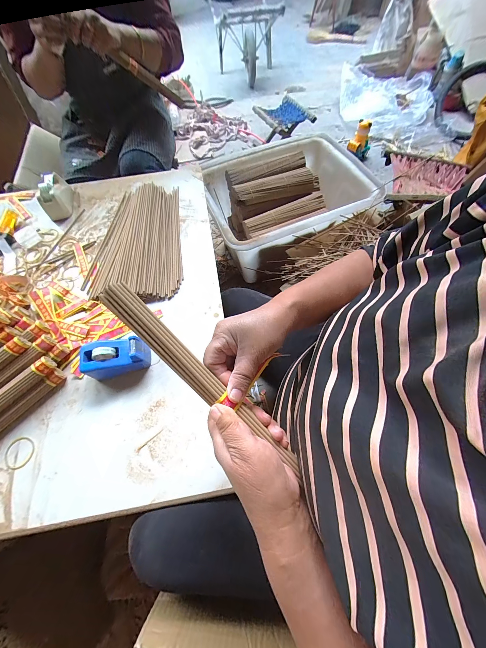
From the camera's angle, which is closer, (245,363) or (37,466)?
(245,363)

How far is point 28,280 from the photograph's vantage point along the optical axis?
514 mm

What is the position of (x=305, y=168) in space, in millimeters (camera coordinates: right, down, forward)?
(236, -588, 878)

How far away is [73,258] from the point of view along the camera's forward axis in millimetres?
541

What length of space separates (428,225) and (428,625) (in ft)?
0.952

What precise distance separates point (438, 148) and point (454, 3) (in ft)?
3.076

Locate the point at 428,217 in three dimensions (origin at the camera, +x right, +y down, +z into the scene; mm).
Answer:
(184, -106, 230)

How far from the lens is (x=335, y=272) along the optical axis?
301 mm

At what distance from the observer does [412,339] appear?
16.5cm

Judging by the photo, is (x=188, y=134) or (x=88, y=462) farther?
(x=188, y=134)

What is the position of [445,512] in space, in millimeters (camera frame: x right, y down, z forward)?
(100, 94, 115)

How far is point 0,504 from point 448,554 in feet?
1.738

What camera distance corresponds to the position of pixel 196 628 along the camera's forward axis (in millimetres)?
314

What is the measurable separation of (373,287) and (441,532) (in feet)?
0.639

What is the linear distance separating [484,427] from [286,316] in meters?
0.166

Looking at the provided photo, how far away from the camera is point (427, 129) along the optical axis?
1.336 m

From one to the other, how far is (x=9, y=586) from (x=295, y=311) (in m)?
0.934

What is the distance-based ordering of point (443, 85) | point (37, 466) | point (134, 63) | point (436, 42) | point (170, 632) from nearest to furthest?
point (170, 632) < point (37, 466) < point (134, 63) < point (443, 85) < point (436, 42)

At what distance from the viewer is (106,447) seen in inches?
14.51

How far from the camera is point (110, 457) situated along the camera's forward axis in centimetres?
36.1

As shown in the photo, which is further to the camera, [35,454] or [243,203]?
[243,203]

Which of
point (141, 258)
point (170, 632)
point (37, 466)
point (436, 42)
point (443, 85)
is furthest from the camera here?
point (436, 42)

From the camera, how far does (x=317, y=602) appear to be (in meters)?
0.170
